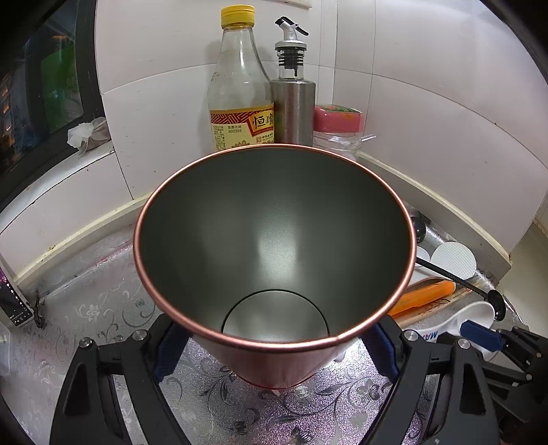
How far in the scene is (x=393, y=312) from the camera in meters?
0.15

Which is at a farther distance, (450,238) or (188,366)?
(450,238)

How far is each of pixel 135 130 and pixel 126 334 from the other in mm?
206

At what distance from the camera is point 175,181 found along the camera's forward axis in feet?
0.24

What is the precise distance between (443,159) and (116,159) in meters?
0.40

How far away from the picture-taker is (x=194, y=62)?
0.517ft

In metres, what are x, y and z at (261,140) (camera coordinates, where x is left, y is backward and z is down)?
(0.011, -0.183, -0.088)

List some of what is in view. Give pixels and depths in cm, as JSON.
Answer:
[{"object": "red-lidded jar", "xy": [337, 130], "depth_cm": 24.6}, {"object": "steel oil dispenser", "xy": [294, 103], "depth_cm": 19.1}, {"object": "silver floral countertop", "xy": [103, 308], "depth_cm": 16.1}, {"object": "red metal cup", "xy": [274, 240], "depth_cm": 11.3}, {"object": "vinegar bottle", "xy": [240, 103], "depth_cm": 15.5}]

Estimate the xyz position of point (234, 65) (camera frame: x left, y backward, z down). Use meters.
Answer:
(0.034, -0.139, -0.148)

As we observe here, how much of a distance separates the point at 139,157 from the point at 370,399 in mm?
322

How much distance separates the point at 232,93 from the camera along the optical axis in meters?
0.15

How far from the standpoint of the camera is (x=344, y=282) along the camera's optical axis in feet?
0.33

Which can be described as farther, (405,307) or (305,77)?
(305,77)

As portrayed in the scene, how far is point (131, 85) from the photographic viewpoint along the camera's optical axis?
0.13m

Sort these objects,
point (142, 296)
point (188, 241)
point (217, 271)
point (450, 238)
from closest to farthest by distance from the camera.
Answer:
1. point (188, 241)
2. point (217, 271)
3. point (142, 296)
4. point (450, 238)

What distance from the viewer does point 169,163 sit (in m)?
0.22

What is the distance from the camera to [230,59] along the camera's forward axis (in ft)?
0.44

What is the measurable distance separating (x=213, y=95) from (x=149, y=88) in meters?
0.08
